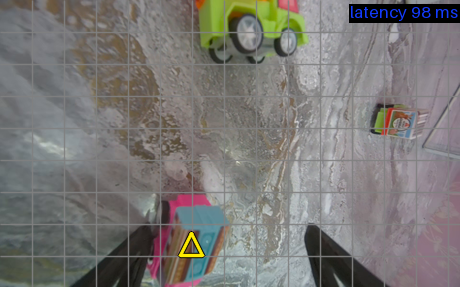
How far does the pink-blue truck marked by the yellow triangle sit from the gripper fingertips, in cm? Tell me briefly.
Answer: approx 2.8 cm
